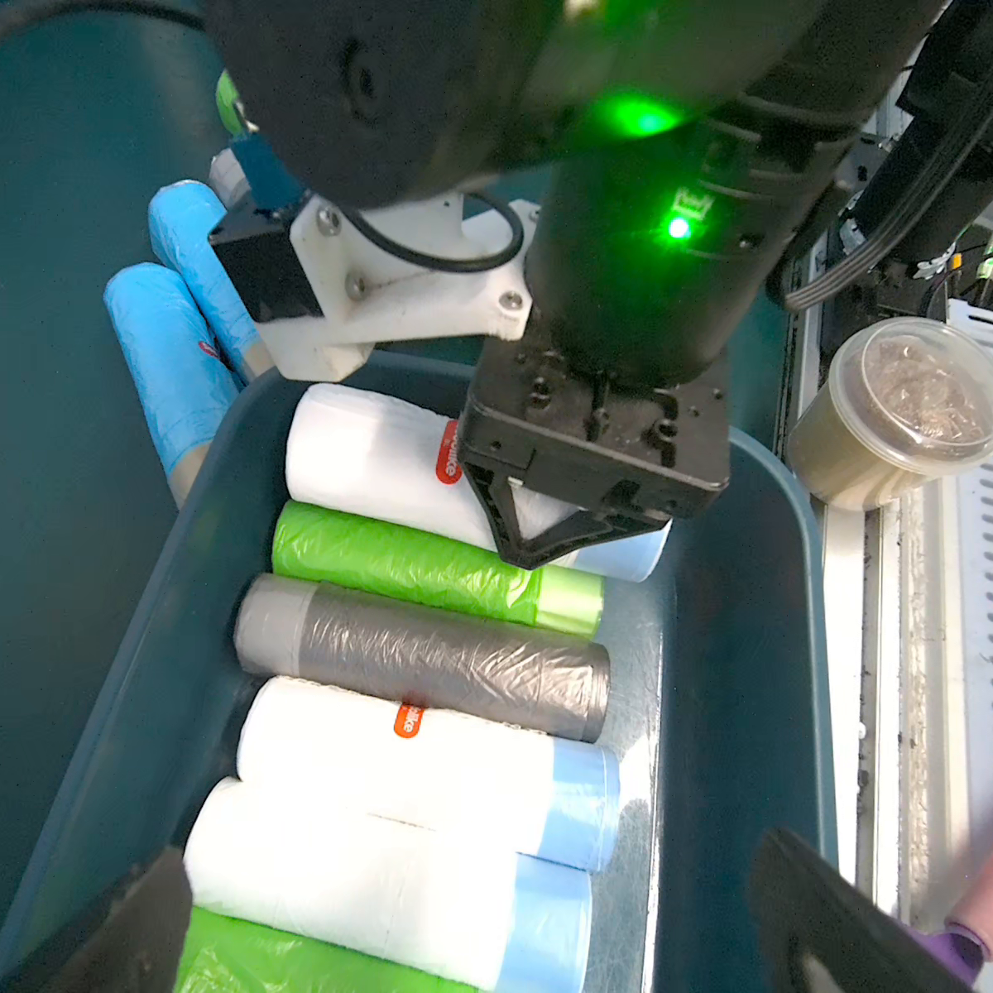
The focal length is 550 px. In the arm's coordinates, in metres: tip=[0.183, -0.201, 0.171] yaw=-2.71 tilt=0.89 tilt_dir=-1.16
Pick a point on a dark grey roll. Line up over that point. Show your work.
Dark grey roll: pixel (335, 635)
Spot straight below the gripper: (450, 820)
Gap right in the image ≈ -0.047 m
Gap up in the image ≈ 0.065 m
Image right, in the arm's axes = (cos(yaw), sin(yaw)) = (cos(-2.71), sin(-2.71)) = (-0.908, -0.418)
Image up, in the arm's axes = (-sin(yaw), cos(yaw)) = (0.418, -0.908)
Move = gap right × image right + gap up × image up = -0.047 × (-0.908, -0.418) + 0.065 × (0.418, -0.908) = (0.070, -0.039) m
Goal = tip + move = (0.183, -0.201) + (0.070, -0.039) = (0.253, -0.240) m
Distance to move = √(0.070² + (-0.039)²) = 0.080 m
Lined up before the move (within 0.02 m)? 0.080 ≥ 0.02, so no
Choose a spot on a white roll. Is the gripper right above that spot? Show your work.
White roll: pixel (479, 915)
Spot straight below the gripper: (450, 820)
Gap right in the image ≈ 0.010 m
Gap up in the image ≈ -0.028 m
Image right, in the arm's axes = (cos(yaw), sin(yaw)) = (cos(-2.71), sin(-2.71)) = (-0.908, -0.418)
Image up, in the arm's axes = (-sin(yaw), cos(yaw)) = (0.418, -0.908)
Move = gap right × image right + gap up × image up = 0.010 × (-0.908, -0.418) + (-0.028) × (0.418, -0.908) = (-0.021, 0.021) m
Goal = tip + move = (0.183, -0.201) + (-0.021, 0.021) = (0.162, -0.180) m
Distance to move = √((-0.021)² + 0.021²) = 0.030 m
Lined up (within 0.02 m)? 0.030 ≥ 0.02, so no
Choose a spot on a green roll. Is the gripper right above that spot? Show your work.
Green roll: pixel (330, 546)
Spot straight below the gripper: (450, 820)
Gap right in the image ≈ -0.053 m
Gap up in the image ≈ 0.103 m
Image right, in the arm's axes = (cos(yaw), sin(yaw)) = (cos(-2.71), sin(-2.71)) = (-0.908, -0.418)
Image up, in the arm's axes = (-sin(yaw), cos(yaw)) = (0.418, -0.908)
Move = gap right × image right + gap up × image up = -0.053 × (-0.908, -0.418) + 0.103 × (0.418, -0.908) = (0.091, -0.071) m
Goal = tip + move = (0.183, -0.201) + (0.091, -0.071) = (0.274, -0.272) m
Distance to move = √(0.091² + (-0.071)²) = 0.115 m
Lined up (within 0.02 m)? 0.115 ≥ 0.02, so no
